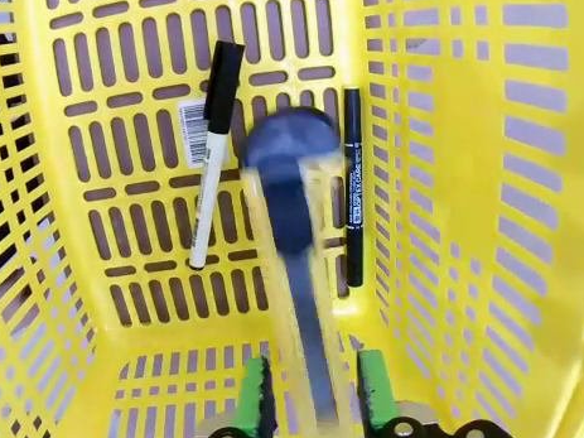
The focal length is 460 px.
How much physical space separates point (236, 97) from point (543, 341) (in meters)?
0.198

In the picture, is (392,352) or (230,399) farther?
(392,352)

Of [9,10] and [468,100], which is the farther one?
[9,10]

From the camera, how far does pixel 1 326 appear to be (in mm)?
185

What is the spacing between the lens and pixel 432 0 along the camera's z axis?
0.542 feet

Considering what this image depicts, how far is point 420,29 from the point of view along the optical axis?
0.180 m

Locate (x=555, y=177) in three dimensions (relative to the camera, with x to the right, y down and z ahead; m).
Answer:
(0.078, -0.013, 0.119)

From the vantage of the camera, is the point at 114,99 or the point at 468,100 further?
the point at 114,99

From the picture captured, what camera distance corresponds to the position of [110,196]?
0.869ft

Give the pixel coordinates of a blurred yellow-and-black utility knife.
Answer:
(295, 225)

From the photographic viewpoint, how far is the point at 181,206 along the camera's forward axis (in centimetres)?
27.4

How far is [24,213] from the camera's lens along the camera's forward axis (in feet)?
0.713

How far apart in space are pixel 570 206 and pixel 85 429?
10.57 inches

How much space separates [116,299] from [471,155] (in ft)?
0.783

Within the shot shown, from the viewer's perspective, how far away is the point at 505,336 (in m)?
0.156

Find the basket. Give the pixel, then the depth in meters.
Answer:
[491, 187], 0.154 meters

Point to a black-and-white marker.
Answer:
(211, 176)

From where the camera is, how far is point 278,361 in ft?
0.930

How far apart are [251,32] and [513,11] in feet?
0.510

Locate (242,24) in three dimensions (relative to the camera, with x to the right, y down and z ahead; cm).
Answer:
(-2.7, -10.8, 23.8)

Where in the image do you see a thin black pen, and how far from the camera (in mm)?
(352, 187), 273 mm
